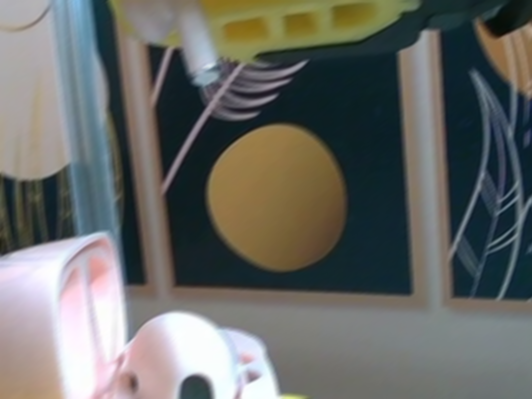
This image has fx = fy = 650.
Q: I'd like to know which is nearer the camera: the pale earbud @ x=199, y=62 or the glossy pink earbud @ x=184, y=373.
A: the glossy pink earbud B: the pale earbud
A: A
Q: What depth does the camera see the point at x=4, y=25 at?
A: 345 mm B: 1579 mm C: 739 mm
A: C
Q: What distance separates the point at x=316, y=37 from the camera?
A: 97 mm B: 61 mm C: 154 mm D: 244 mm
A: C
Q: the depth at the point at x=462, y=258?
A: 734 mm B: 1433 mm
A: A
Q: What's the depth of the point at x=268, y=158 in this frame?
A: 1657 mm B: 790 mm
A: B
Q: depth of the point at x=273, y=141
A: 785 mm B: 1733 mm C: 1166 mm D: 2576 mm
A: A
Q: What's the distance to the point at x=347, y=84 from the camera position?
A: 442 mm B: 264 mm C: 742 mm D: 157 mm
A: C
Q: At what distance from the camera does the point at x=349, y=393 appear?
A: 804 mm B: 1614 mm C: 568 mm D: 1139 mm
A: A
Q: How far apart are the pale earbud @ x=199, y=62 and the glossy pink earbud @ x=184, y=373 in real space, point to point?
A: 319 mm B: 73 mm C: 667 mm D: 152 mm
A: B
